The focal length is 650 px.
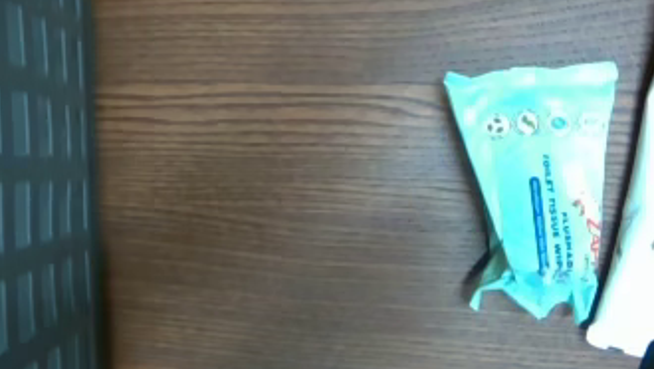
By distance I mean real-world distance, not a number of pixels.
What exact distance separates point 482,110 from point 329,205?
9.7 centimetres

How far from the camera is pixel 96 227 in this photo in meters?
0.363

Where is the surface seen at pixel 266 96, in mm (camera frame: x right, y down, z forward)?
(-35, -50, 361)

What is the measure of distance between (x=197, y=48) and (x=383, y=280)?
16.7cm

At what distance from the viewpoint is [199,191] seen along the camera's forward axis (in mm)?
366

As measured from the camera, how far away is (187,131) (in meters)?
0.365

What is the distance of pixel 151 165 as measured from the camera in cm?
36.7

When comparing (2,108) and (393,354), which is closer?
(2,108)

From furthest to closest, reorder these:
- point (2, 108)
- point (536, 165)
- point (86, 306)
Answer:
1. point (86, 306)
2. point (536, 165)
3. point (2, 108)

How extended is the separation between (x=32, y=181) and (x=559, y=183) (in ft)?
0.797

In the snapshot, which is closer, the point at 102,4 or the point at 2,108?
the point at 2,108

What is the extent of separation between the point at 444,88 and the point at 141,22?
17.7cm

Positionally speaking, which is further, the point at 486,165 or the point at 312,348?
the point at 312,348

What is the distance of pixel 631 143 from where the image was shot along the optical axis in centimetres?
34.5

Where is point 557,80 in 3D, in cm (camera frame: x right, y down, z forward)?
(11.5, -5.2, 32.7)

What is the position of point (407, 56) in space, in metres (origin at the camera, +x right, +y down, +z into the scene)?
(0.043, -0.070, 0.354)

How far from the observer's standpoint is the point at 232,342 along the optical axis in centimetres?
36.7

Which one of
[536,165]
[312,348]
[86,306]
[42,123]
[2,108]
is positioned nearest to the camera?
[2,108]

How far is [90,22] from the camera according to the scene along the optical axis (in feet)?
1.178

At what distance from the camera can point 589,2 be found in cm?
34.5

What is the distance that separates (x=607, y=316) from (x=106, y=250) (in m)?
0.273

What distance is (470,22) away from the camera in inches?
13.79

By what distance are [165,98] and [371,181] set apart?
0.417 feet
